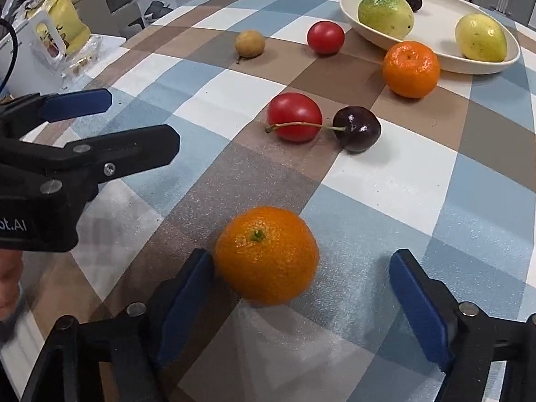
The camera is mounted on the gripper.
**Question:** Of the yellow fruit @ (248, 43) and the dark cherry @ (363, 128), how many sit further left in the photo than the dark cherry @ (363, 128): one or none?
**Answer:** one

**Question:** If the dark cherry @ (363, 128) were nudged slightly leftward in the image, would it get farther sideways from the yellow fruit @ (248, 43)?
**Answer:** no

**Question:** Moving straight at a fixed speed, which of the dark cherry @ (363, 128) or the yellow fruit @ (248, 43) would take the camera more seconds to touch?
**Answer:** the yellow fruit

